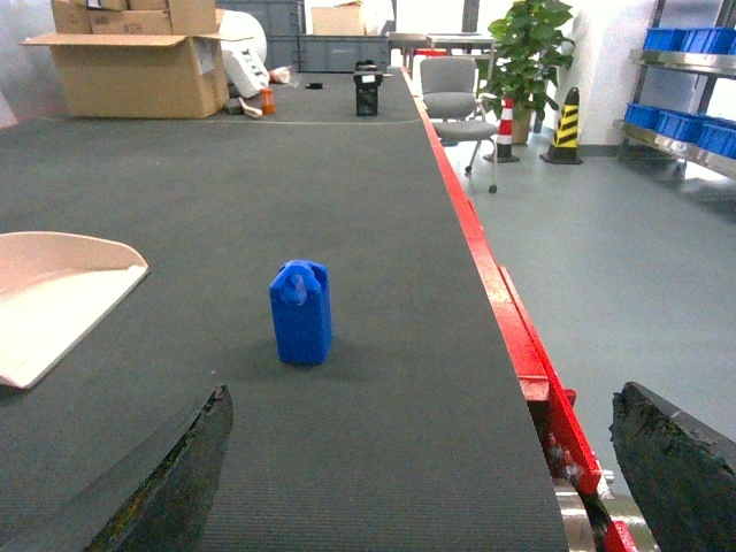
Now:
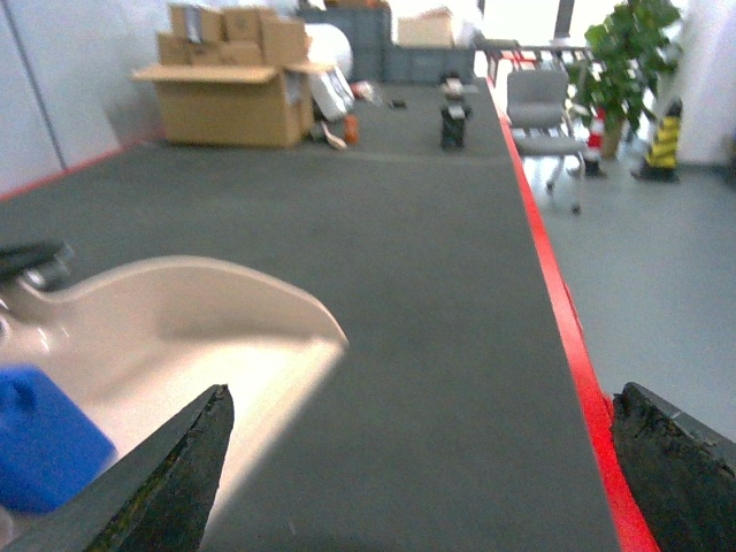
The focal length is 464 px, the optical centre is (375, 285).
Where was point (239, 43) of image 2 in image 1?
[144, 10]
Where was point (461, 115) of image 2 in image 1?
[373, 81]
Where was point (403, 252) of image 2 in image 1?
[319, 187]
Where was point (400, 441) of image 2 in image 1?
hidden
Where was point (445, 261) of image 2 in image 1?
[360, 191]
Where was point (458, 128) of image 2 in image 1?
[371, 94]
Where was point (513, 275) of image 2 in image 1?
[423, 197]
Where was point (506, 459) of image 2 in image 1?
[415, 314]
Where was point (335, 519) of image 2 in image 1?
[255, 364]
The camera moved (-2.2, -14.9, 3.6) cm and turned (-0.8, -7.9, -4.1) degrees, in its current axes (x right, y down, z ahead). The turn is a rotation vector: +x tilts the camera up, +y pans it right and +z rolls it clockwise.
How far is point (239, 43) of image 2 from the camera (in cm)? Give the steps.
Match in image 1: (144, 10)
Lens distortion: small
With the camera's turn undone = (144, 10) rotated by (0.8, 7.9, 4.1) degrees = (237, 3)
Shift in y = 3 − 43 = -40 px
Pixels from centre = 3 − 285 = -282 px
Depth = (focal length × move down − pixels from centre × move ahead) / shift = (464 × (-14.9) − (-282) × 3.6) / (-40) = (-6913.6 − (-1015.2)) / (-40) = -5898.4 / (-40) = 147.5 cm
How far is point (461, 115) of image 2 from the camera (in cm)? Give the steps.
Match in image 1: (373, 81)
Lens distortion: small
With the camera's turn undone = (373, 81) rotated by (0.8, 7.9, 4.1) degrees = (453, 74)
Shift in y = 74 − 115 = -41 px
Pixels from centre = 74 − 285 = -211 px
Depth = (focal length × move down − pixels from centre × move ahead) / shift = (464 × (-14.9) − (-211) × 3.6) / (-41) = (-6913.6 − (-759.6)) / (-41) = -6154 / (-41) = 150.1 cm
